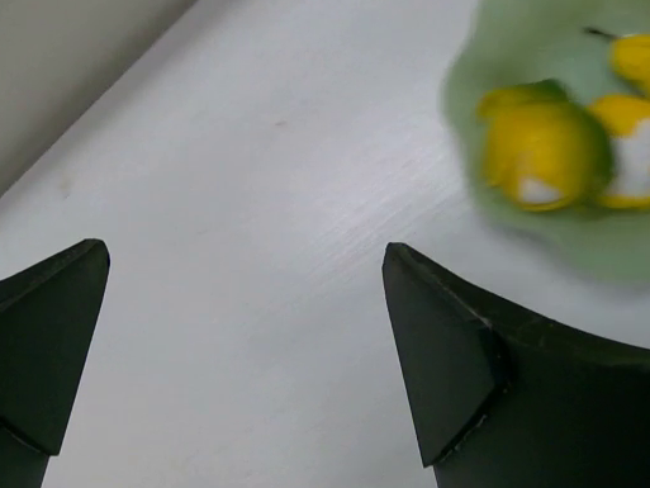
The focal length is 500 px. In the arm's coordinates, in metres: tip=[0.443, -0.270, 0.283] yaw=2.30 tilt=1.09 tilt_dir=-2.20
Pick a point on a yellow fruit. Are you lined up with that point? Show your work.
Yellow fruit: pixel (640, 124)
Where the gripper would land if lowered vertically: (387, 268)
Error right in the picture: about 0.158 m
Error up in the picture: about 0.080 m
Picture right, in the arm's axes = (cos(yaw), sin(yaw)) = (cos(2.30), sin(2.30)) = (-0.666, 0.746)
Picture up, in the arm's axes = (-sin(yaw), cos(yaw)) = (-0.746, -0.666)
Move = error right * picture right + error up * picture up = 0.158 * (-0.666, 0.746) + 0.080 * (-0.746, -0.666) = (-0.165, 0.065) m
New position = tip + move = (0.443, -0.270) + (-0.165, 0.065) = (0.278, -0.205) m
Distance to move = sqrt((-0.165)^2 + 0.065^2) = 0.177 m
Lined up (within 0.02 m)? 0.177 >= 0.02, so no
